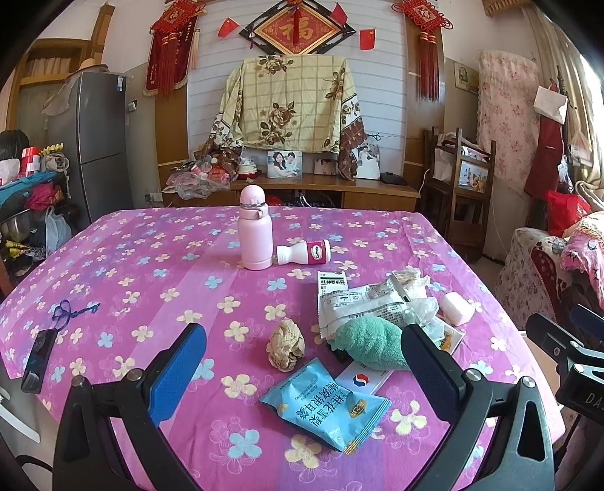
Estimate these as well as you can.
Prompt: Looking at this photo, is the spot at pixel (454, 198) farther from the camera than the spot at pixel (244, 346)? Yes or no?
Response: yes

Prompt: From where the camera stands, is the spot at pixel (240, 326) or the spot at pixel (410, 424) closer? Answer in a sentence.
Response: The spot at pixel (410, 424) is the nearer one.

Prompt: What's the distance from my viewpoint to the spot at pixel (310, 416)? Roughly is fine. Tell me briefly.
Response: Maybe 0.20 meters.

